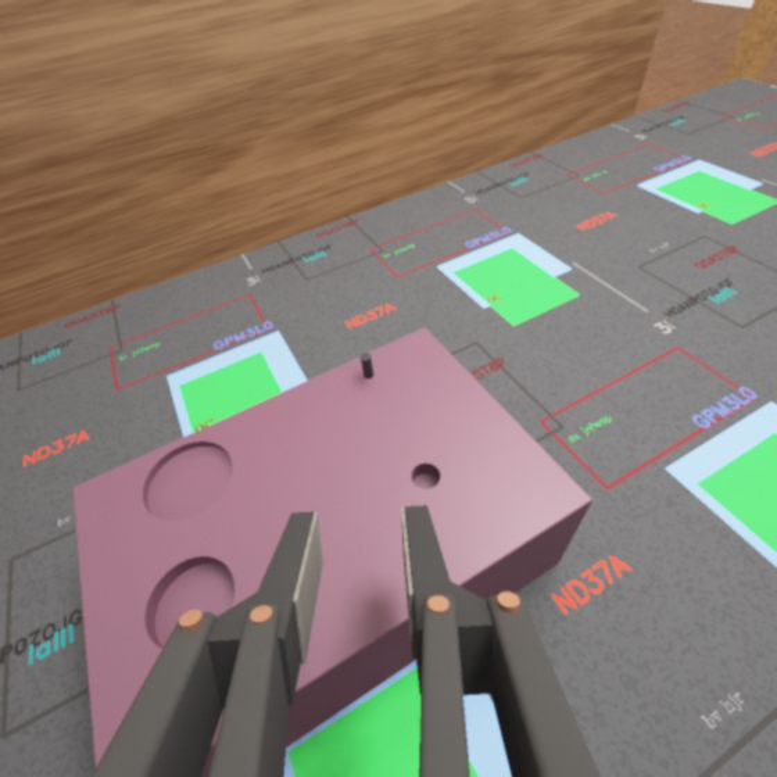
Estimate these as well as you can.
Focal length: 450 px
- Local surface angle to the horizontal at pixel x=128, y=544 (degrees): 0
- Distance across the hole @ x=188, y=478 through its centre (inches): 1.6
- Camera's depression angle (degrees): 49
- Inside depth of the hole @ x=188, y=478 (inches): 0.2
